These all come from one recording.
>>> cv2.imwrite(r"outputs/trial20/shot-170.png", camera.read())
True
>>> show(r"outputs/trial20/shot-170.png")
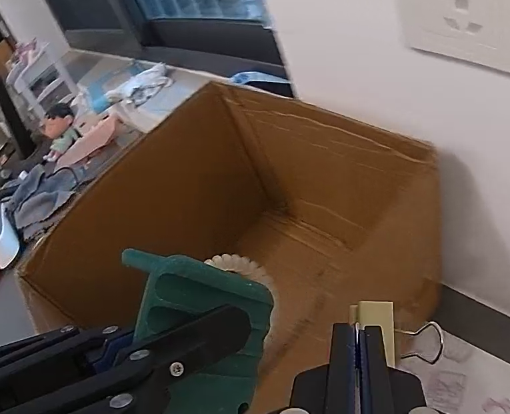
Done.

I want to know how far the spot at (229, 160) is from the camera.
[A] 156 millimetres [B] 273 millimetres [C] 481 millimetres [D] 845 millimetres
[C] 481 millimetres

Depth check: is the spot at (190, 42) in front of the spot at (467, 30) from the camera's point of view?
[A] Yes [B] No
[B] No

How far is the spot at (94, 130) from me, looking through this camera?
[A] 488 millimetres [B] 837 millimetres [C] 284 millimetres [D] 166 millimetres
[B] 837 millimetres

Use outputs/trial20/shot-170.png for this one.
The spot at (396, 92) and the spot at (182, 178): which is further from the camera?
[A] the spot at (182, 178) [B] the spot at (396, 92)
[A] the spot at (182, 178)

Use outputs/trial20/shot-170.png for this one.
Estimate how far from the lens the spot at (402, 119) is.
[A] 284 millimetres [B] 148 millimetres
[A] 284 millimetres

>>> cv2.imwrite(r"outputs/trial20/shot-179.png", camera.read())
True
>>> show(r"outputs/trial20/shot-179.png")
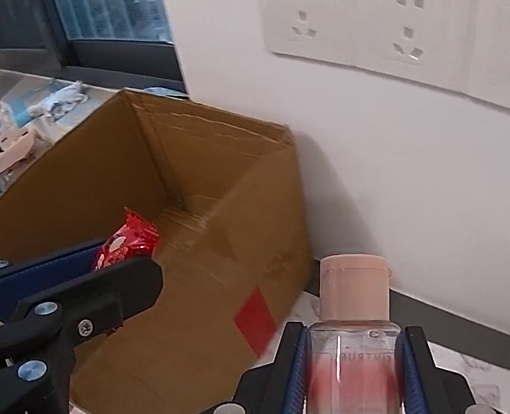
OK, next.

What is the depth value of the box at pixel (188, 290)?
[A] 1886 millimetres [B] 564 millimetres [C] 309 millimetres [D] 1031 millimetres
[C] 309 millimetres

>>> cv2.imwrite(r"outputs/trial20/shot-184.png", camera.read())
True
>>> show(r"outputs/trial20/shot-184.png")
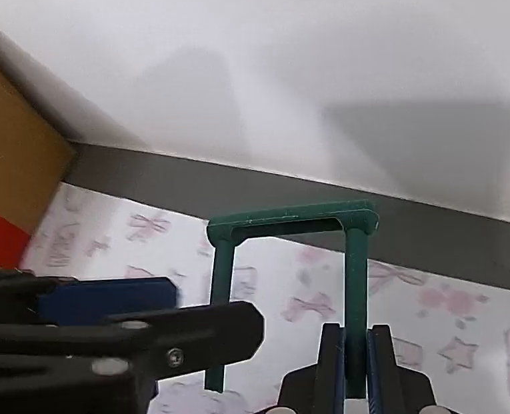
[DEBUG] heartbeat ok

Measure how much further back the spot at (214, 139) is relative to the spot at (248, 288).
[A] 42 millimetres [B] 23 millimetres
[A] 42 millimetres

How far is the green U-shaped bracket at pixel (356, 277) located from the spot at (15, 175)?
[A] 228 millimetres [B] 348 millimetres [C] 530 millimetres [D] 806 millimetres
[B] 348 millimetres

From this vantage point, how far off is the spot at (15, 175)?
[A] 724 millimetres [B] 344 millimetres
[B] 344 millimetres

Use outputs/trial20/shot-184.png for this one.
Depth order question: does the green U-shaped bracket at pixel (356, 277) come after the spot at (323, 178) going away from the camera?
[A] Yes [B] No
[B] No

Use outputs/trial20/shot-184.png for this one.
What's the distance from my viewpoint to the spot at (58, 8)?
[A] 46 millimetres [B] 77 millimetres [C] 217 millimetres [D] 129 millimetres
[C] 217 millimetres

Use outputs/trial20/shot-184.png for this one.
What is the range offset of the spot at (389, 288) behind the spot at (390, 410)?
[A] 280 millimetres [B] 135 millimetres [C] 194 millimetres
[B] 135 millimetres

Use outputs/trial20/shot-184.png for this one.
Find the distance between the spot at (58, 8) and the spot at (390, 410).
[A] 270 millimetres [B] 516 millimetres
[A] 270 millimetres

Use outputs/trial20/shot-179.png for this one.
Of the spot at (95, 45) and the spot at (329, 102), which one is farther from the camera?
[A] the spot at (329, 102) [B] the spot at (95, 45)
[B] the spot at (95, 45)

